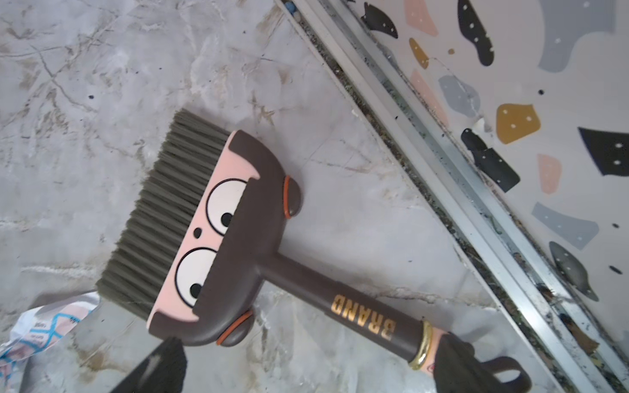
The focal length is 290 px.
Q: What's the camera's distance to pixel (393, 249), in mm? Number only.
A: 213
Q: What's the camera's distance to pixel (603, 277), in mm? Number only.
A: 204
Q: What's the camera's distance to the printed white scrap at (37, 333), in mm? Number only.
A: 224
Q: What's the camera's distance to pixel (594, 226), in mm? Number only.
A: 187
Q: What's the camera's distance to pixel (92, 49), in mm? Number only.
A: 256
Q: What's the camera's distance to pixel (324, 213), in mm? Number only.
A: 222
